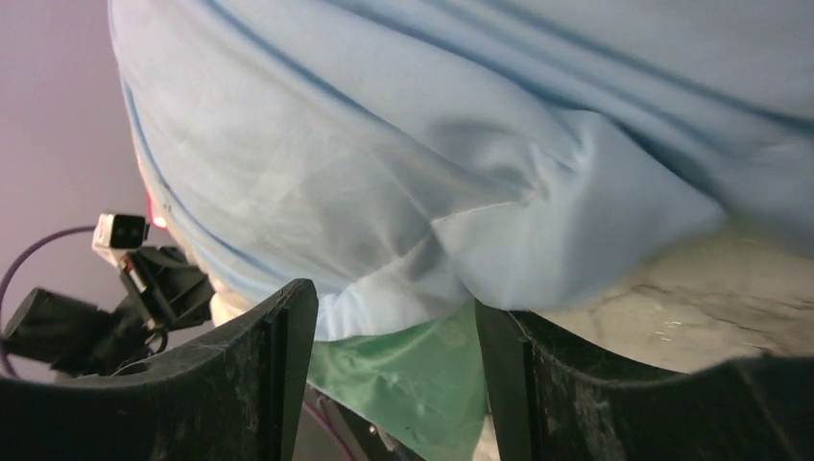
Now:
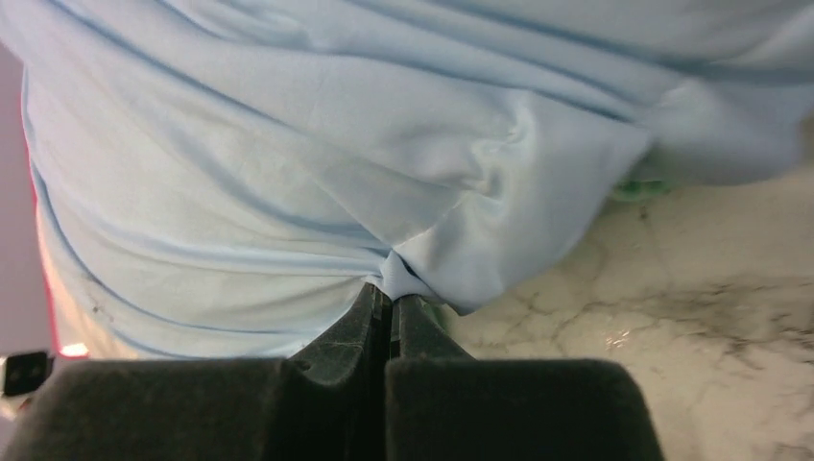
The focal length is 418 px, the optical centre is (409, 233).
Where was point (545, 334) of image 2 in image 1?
[584, 306]
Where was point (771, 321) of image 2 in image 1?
out of view
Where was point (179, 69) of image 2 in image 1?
out of view
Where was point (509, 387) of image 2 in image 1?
on the gripper
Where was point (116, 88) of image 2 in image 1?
out of view
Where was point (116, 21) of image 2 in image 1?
out of view
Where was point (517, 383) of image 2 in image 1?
on the gripper
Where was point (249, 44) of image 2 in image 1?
out of view
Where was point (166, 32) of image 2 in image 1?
out of view
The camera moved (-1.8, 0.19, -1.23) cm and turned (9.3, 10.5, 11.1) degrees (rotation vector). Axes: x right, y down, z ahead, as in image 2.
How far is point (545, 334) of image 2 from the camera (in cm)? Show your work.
Match in image 1: (584, 306)
Lens distortion: small
Corrected for the turn = (584, 306) rotated by (-9.3, -10.5, -11.1) degrees = (521, 344)
Disparity in x = 521 - 545 = -24 px
Pixels from centre = 521 - 409 = 112 px
Depth = (focal length * move right - pixels from centre * move ahead) / disparity = (418 * (-1.8) - 112 * (-1.23)) / (-24) = (-752.4 - (-137.76)) / (-24) = -614.64 / (-24) = 25.6 cm
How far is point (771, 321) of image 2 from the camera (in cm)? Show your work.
Match in image 1: out of view, so can't triangulate
Depth by eye ≈ 17.9 cm
